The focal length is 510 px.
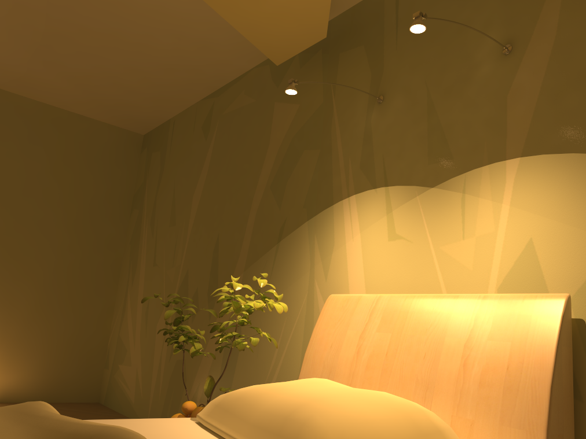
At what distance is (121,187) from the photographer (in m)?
4.64

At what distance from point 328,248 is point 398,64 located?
2.95 feet

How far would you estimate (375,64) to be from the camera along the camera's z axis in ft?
8.01

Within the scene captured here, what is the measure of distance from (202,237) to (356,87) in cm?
153

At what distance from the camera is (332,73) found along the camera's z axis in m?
2.70

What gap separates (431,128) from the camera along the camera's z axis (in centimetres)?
208

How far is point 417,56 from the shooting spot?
2.23 meters

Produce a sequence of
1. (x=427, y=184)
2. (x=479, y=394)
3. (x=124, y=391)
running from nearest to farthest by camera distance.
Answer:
(x=479, y=394) → (x=427, y=184) → (x=124, y=391)

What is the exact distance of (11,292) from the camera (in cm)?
400

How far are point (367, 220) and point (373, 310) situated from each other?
439mm

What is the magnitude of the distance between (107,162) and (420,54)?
3.24 metres

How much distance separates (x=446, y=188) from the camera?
6.45 ft

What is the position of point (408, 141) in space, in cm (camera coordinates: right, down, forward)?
(49, -33, 217)

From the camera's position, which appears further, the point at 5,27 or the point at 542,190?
the point at 5,27

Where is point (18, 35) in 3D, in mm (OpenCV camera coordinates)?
(-1754, -1178, 3288)

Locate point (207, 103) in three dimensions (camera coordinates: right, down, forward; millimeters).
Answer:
(-646, -870, 3859)

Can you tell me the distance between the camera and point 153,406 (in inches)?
138

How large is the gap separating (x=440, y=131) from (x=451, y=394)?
1.02m

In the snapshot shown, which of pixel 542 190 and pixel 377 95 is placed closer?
pixel 542 190

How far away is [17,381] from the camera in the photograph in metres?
3.95

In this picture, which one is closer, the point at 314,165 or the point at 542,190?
the point at 542,190

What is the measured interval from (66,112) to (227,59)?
1.87 metres

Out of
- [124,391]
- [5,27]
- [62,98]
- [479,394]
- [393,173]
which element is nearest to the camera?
[479,394]
